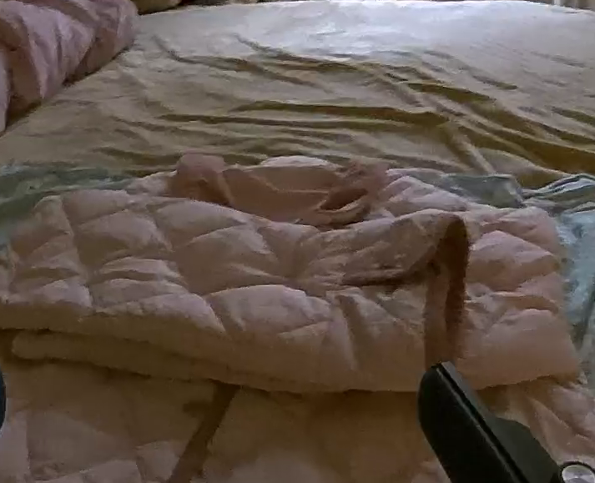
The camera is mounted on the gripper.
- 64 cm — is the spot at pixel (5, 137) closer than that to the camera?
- no
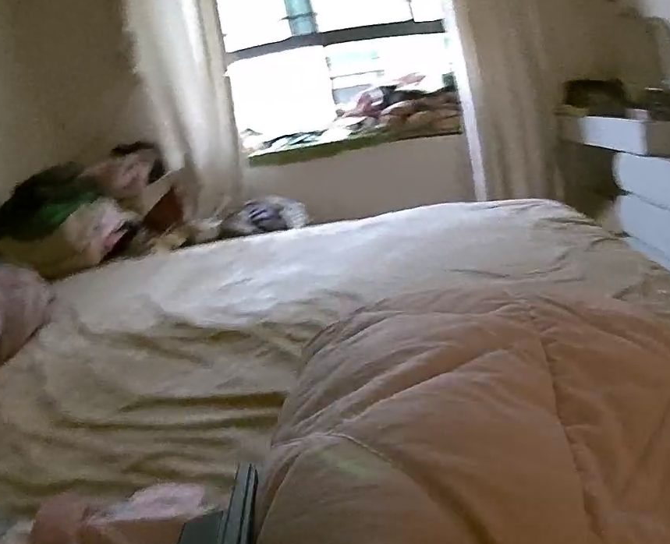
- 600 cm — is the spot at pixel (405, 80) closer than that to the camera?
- yes
